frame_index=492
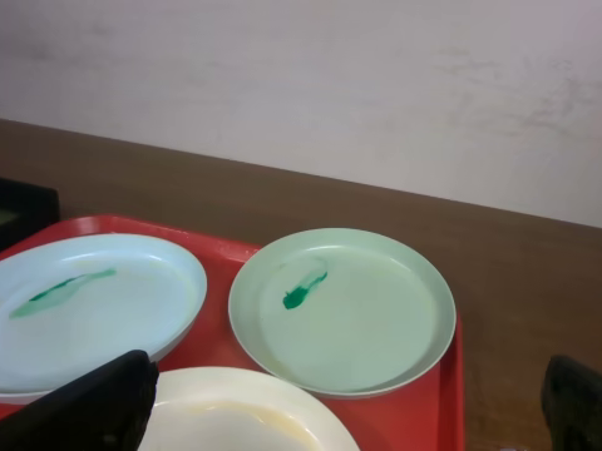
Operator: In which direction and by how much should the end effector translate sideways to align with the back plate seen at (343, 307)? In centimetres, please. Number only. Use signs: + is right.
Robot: -0.4
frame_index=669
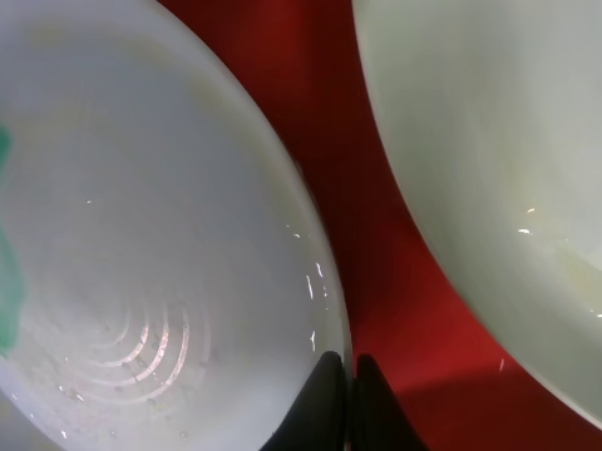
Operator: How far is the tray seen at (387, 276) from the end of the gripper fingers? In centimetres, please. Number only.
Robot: 2.5
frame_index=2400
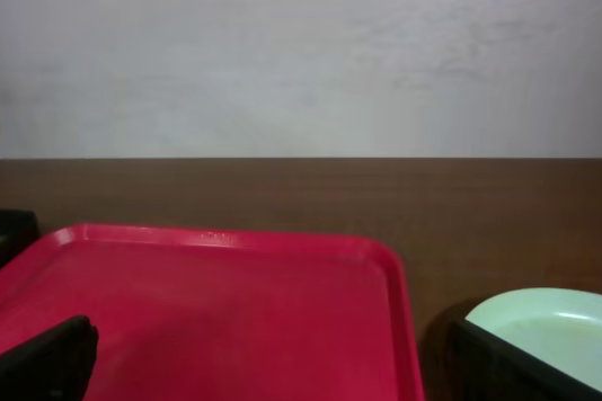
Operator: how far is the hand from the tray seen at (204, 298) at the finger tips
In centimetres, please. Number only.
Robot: 26.9
